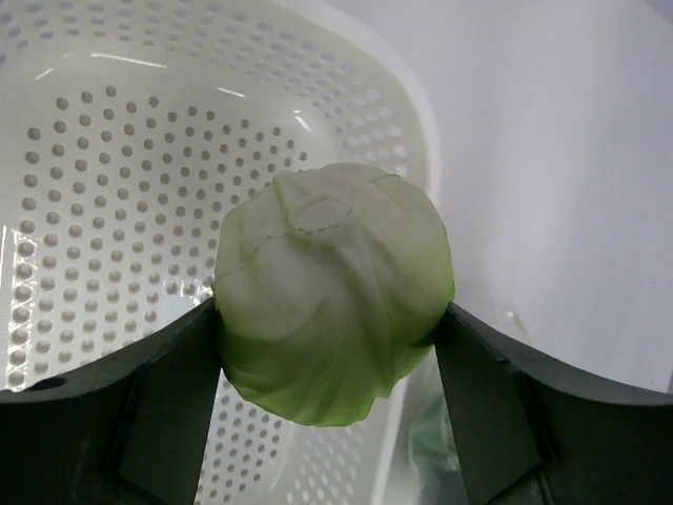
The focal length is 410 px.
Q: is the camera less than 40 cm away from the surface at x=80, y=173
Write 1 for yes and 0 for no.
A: 1
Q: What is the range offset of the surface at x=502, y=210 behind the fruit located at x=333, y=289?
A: Estimated 27.6 cm.
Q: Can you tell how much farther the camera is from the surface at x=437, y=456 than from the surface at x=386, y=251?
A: By about 25.5 cm.
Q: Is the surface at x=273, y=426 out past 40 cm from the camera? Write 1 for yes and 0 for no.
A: 0
